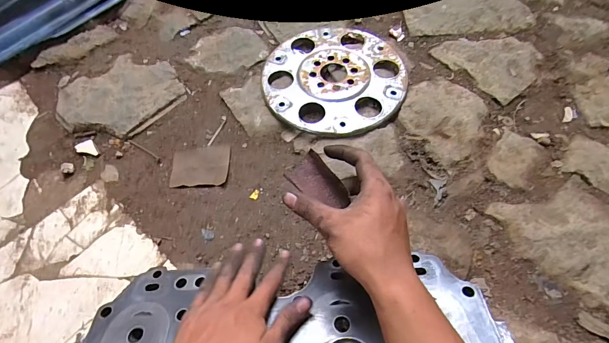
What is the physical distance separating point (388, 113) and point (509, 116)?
0.735ft

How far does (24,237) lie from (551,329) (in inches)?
30.31

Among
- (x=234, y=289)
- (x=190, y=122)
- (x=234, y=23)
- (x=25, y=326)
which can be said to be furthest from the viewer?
(x=234, y=23)

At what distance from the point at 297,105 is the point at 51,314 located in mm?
482

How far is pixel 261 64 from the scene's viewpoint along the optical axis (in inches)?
27.70

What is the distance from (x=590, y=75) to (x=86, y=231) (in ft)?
2.98

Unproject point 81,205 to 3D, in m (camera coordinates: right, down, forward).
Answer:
(-0.360, 0.055, 0.586)

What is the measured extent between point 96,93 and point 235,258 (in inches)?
17.82

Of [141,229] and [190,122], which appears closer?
[141,229]

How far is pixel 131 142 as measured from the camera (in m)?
0.64

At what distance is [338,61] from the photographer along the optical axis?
0.68m

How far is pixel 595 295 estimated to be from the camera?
0.49 meters

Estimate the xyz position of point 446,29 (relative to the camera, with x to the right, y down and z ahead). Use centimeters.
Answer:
(28.3, -28.3, 72.5)

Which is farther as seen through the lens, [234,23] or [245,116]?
[234,23]

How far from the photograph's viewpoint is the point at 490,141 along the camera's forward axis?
617mm

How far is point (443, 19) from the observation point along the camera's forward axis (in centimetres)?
73.0

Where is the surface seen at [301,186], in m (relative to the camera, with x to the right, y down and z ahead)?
(-0.003, 0.016, 0.373)

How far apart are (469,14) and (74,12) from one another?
2.636ft

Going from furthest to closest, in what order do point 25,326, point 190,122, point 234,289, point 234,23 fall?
1. point 234,23
2. point 190,122
3. point 25,326
4. point 234,289

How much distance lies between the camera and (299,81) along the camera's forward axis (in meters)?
0.66

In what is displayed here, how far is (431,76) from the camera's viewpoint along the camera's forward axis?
0.68m

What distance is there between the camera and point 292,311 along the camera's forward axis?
353 millimetres

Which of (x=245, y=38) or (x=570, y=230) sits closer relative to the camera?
(x=570, y=230)
